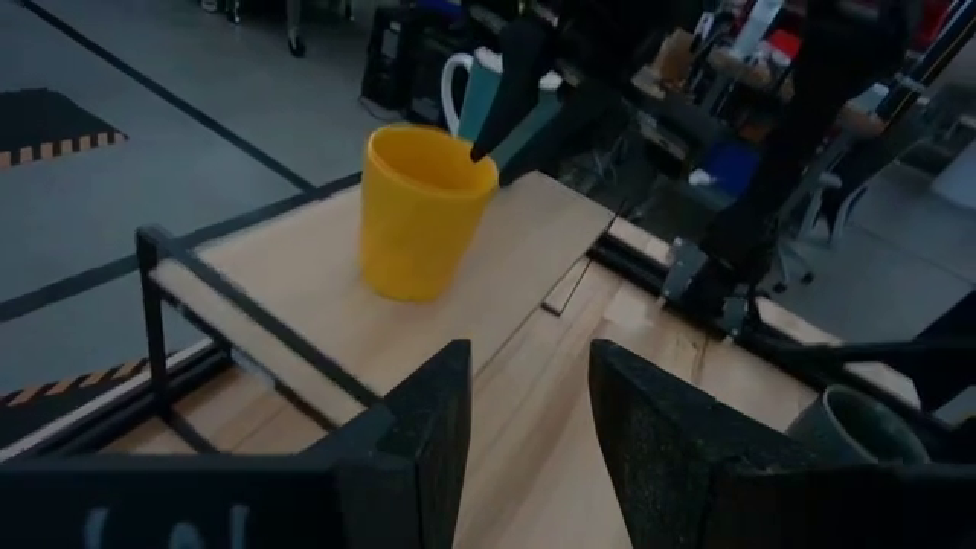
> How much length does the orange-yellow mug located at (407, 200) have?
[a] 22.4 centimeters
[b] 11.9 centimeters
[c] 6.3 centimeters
b
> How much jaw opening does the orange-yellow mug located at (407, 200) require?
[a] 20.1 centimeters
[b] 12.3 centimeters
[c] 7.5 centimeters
c
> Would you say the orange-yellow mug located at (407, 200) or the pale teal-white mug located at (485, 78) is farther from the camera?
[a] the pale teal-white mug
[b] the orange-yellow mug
a
